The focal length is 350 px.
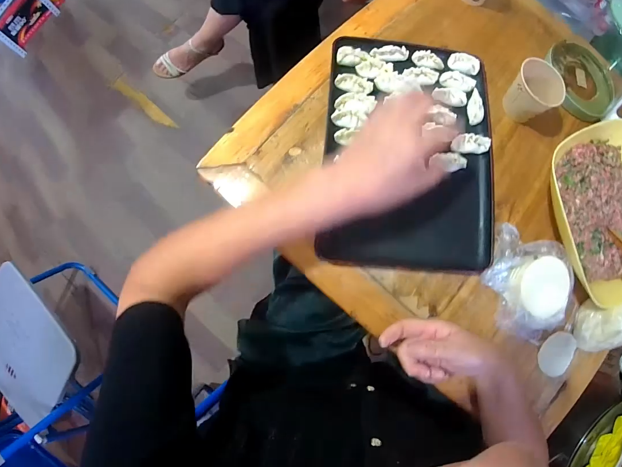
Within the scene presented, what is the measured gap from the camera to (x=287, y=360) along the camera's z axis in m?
0.489

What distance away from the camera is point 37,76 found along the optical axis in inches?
45.27

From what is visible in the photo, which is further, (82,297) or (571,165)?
(82,297)

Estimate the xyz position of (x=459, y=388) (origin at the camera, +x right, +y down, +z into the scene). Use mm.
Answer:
(199, 210, 411)

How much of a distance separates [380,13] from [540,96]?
0.907ft

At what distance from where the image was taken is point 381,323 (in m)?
0.422

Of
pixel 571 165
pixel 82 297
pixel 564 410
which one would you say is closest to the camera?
pixel 571 165

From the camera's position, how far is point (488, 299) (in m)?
0.422

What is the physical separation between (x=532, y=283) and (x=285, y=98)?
0.412 meters

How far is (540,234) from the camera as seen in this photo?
0.425 metres

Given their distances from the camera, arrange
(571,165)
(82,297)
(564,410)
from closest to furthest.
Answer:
(571,165) → (564,410) → (82,297)

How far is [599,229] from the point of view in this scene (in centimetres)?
33.7

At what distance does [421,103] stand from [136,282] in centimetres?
32.8

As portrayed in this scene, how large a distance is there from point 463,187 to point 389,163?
17.8 centimetres

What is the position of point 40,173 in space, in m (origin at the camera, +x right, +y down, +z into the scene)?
(-1.051, -0.220, 1.056)

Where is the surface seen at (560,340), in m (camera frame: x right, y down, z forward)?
(0.354, 0.155, 0.392)

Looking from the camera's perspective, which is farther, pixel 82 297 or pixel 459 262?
pixel 82 297

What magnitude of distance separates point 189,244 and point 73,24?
5.633 ft

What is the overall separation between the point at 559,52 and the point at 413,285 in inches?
17.94

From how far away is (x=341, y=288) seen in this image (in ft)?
1.419

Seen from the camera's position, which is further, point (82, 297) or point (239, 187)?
point (82, 297)

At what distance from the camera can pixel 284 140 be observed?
45.3cm

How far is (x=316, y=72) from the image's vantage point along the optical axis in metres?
0.465
